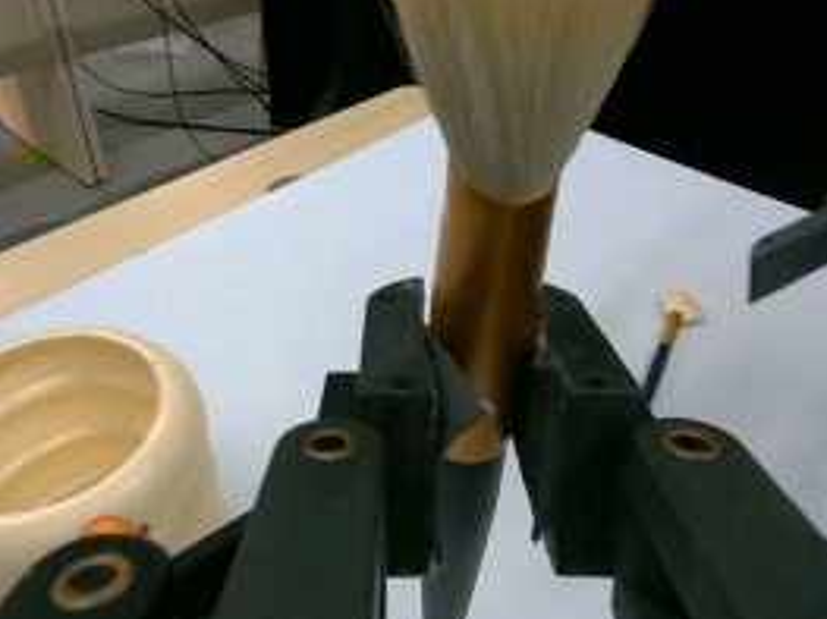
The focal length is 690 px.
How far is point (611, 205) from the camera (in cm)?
54.1
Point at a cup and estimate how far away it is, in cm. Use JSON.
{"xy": [51, 441], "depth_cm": 28.0}
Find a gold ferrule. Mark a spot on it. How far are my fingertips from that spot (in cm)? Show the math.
Where the fingertips would meet: at (470, 335), depth ≈ 11.4 cm
Gold ferrule: at (492, 230), depth ≈ 8.4 cm
Forward = object depth - fingertip depth = 8.4 - 11.4 = -3.0 cm
Right of the fingertips ≈ 0.0 cm
Down from the fingertips ≈ -1.5 cm
Distance = √(forward² + right² + down²) = √((-3.0)² + 0.0² + (-1.5)²) = 3.4 cm
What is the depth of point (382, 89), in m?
1.55
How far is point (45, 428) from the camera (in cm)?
27.7
